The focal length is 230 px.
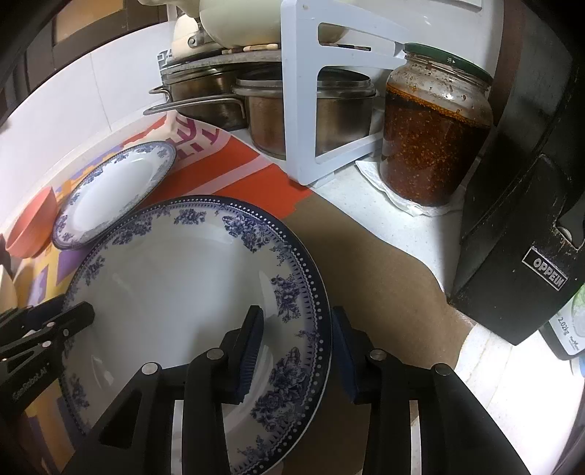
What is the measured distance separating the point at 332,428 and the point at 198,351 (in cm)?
8.7

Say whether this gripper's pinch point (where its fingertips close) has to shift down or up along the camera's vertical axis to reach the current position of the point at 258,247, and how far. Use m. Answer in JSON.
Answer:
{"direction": "up", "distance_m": 0.039}

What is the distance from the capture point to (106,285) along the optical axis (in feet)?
0.440

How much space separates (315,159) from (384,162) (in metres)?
0.070

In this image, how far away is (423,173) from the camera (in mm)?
162

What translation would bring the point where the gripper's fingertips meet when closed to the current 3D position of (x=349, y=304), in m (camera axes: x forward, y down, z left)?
(0.004, -0.004, -0.032)

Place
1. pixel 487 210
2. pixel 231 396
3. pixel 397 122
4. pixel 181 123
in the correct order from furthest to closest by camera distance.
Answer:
1. pixel 181 123
2. pixel 397 122
3. pixel 487 210
4. pixel 231 396

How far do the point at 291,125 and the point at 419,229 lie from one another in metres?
0.134

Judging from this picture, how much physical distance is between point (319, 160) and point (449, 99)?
124 millimetres

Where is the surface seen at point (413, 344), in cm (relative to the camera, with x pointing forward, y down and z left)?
(11.5, 5.6, -7.1)

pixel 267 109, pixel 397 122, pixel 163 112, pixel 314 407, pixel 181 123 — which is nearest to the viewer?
pixel 314 407

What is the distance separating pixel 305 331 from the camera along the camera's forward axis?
11.2 centimetres

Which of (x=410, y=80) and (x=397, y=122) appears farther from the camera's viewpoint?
(x=397, y=122)

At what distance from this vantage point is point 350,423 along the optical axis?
91mm

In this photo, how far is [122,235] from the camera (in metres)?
0.157

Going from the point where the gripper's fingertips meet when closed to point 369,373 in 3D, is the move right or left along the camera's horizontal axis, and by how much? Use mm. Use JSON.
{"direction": "right", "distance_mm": 25}

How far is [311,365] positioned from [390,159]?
0.595 feet

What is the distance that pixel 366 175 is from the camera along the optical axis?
0.701ft

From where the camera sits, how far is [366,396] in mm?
63

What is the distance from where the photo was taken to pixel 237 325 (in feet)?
0.406

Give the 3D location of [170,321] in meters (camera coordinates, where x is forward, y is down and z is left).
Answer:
(0.126, 0.046, 0.082)

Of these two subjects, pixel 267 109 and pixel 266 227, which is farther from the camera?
pixel 267 109

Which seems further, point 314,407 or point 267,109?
point 267,109

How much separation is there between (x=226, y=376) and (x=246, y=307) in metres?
0.063

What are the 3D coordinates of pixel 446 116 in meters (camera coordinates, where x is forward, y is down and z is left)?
(0.114, -0.098, -0.109)

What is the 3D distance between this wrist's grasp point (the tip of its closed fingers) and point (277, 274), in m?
0.026

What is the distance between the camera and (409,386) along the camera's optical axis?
0.063 metres
